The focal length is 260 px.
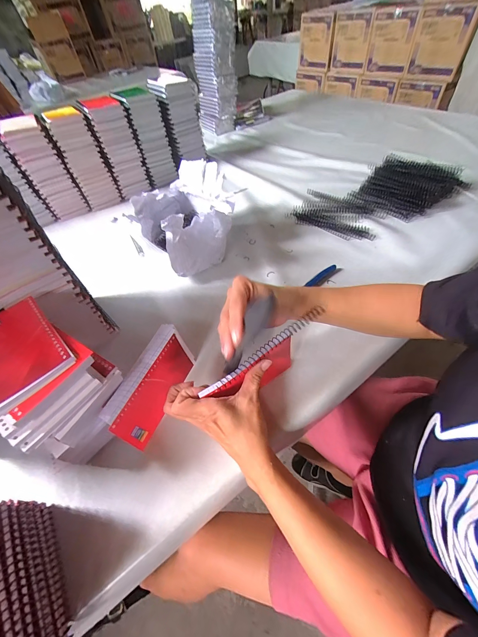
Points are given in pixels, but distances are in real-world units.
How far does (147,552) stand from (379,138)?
112.8 cm

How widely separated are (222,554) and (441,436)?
1.095ft

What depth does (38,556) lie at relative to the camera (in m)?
0.244

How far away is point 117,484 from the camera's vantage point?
0.308m

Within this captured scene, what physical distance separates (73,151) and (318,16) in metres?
1.920

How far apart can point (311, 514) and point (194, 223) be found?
43.5cm

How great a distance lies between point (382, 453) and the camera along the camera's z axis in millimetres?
383

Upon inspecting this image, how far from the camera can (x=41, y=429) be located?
0.242 meters

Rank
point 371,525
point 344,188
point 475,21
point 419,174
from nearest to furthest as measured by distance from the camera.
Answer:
point 371,525 < point 419,174 < point 344,188 < point 475,21

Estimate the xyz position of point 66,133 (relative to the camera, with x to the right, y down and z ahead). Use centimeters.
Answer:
(-40.7, -43.7, 61.4)

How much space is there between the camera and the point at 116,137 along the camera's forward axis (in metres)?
0.654

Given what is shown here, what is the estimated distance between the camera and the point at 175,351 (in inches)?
14.11

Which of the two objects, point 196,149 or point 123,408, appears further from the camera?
point 196,149

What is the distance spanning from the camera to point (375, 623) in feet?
0.684

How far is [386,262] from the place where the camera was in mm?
494

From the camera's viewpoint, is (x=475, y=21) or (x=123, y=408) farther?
(x=475, y=21)

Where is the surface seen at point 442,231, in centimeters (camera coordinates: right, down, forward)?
(41.6, -17.8, 53.1)

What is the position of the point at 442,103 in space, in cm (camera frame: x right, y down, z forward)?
(109.9, -115.9, 139.9)

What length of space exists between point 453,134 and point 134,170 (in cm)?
96.8

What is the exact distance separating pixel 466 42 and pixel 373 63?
1.428 feet

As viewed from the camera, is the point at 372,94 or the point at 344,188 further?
the point at 372,94

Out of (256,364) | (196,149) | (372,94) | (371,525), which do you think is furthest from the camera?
(372,94)

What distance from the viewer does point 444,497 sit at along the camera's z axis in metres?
0.229
